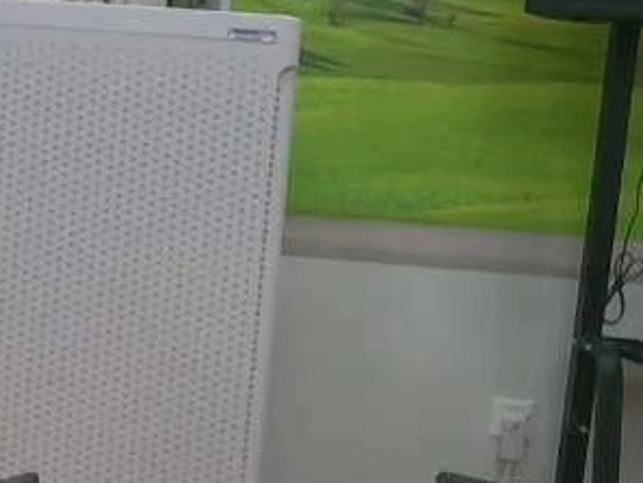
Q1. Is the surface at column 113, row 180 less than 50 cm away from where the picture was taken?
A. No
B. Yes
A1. A

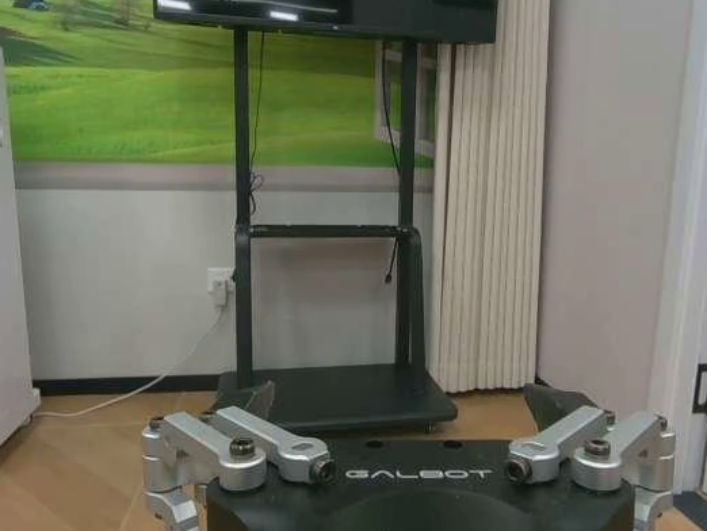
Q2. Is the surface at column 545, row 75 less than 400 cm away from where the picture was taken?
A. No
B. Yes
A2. B

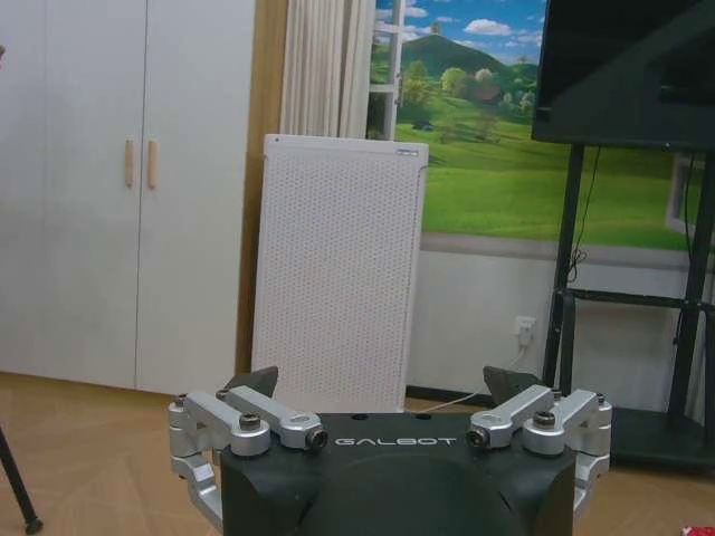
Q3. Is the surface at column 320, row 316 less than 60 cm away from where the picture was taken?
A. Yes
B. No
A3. B

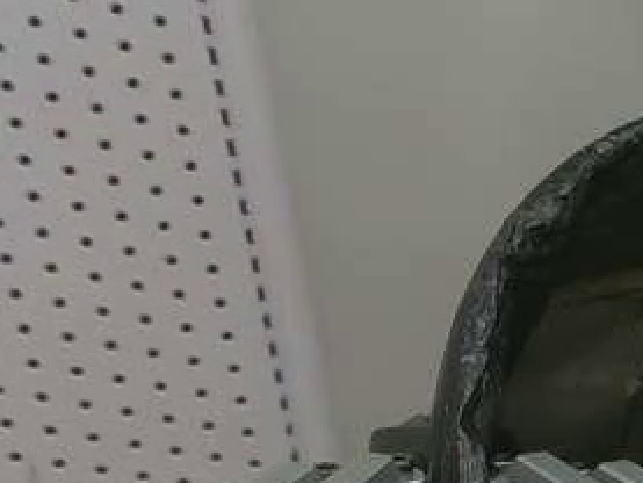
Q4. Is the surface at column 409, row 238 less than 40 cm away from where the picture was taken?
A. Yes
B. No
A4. B

